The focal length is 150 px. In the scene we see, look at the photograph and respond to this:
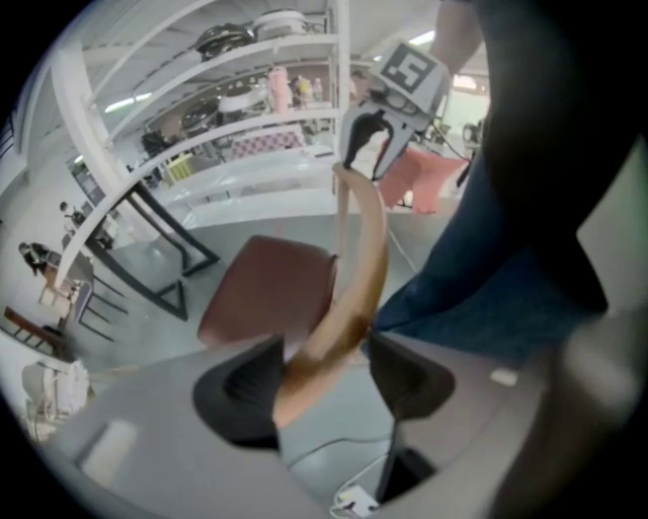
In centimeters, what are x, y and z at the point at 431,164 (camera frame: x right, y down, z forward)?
(72.7, -64.6, 81.3)

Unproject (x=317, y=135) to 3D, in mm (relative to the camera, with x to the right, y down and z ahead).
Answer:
(-257, -4122, 4228)

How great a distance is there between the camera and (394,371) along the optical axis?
0.07 meters

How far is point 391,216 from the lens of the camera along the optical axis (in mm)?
1181

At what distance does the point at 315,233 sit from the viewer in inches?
43.15

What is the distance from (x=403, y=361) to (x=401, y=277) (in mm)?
926

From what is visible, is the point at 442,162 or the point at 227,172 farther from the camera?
the point at 227,172

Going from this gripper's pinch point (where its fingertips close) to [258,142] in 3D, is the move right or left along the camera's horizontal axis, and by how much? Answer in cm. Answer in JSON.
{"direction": "left", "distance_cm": 81.9}

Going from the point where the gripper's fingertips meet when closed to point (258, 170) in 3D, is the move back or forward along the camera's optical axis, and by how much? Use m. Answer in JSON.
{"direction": "forward", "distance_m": 0.900}

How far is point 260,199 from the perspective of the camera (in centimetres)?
164.2

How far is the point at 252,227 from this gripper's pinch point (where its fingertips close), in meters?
1.26

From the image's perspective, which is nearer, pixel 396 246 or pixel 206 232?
pixel 396 246

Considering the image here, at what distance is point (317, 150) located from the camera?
1.14 m

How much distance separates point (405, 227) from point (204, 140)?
1.56 metres

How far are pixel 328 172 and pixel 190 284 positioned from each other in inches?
49.27

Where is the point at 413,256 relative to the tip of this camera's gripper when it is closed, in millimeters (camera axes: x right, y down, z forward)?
(593, -70, 840)

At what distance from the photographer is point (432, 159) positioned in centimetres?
78.7

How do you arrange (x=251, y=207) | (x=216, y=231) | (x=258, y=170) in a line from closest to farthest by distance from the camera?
(x=258, y=170)
(x=216, y=231)
(x=251, y=207)

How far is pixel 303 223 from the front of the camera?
116.0 cm

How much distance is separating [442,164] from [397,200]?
0.45m

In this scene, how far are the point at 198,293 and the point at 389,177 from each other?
5.416ft

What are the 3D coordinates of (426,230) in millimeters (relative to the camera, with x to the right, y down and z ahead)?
(821, -233, 1087)

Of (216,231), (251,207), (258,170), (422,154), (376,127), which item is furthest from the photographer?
(251,207)

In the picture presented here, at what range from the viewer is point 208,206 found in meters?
1.68

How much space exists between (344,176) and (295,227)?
955mm

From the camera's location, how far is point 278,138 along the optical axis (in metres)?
1.49
